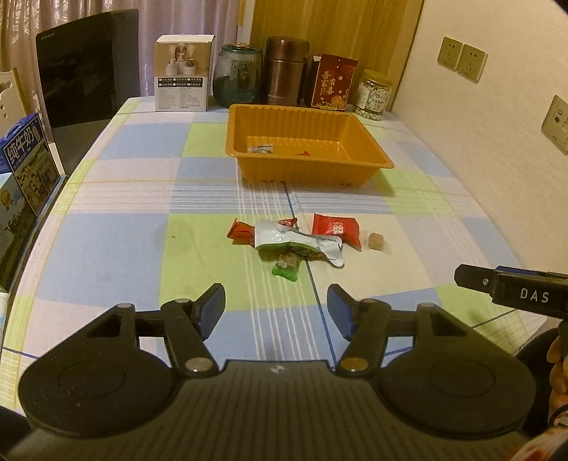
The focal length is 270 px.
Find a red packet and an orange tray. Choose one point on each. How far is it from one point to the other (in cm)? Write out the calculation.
Red packet: at (346, 228), depth: about 34.6 cm
Orange tray: at (280, 128), depth: about 53.3 cm
Difference in the image plane: about 22.2 cm
Depth difference = 53.3 - 34.6 = 18.7 cm
Total distance = sqrt(difference in the image plane^2 + depth difference^2) = sqrt(22.2^2 + 18.7^2) = 29.0 cm
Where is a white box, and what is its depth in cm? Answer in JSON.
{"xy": [182, 58], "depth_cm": 48.5}
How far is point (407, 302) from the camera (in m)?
0.298
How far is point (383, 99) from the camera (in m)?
0.669
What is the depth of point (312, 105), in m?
0.673
